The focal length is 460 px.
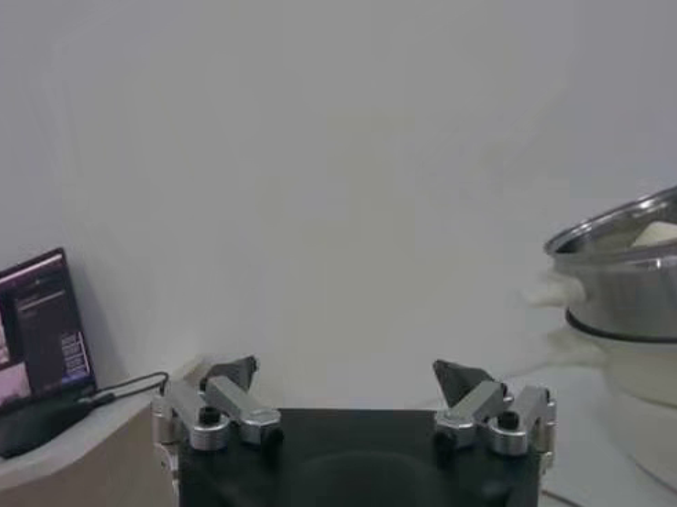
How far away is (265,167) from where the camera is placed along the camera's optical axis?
0.748 m

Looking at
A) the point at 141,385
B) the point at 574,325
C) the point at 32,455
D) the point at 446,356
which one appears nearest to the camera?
the point at 574,325

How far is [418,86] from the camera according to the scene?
70.8cm

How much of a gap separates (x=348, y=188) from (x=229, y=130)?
8.77 inches

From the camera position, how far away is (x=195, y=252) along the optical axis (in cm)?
77.4

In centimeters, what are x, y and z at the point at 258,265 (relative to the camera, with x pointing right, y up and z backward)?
(-13.5, -2.0, -76.0)

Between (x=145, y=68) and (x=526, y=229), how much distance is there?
0.684 meters

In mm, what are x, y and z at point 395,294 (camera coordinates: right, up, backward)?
(90, -65, -732)

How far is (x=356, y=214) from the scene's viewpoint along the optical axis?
732 mm

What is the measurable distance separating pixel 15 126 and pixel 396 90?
0.690 metres

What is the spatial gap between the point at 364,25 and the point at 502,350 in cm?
55.6

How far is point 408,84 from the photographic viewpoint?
709mm

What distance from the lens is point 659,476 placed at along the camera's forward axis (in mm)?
391

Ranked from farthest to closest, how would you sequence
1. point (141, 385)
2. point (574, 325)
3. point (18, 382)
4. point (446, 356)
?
point (18, 382), point (446, 356), point (141, 385), point (574, 325)

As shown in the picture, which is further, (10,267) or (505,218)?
(10,267)

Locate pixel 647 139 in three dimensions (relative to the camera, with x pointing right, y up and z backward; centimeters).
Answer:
(45.1, 16.6, -66.8)

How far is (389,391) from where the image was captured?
74.2 centimetres

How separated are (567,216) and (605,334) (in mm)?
356

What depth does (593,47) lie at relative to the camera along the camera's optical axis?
0.670 m

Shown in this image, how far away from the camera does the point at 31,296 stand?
2.622 ft

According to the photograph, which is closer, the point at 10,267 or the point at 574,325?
the point at 574,325

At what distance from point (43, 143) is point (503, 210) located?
31.78 inches

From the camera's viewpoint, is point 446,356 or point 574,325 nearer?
point 574,325
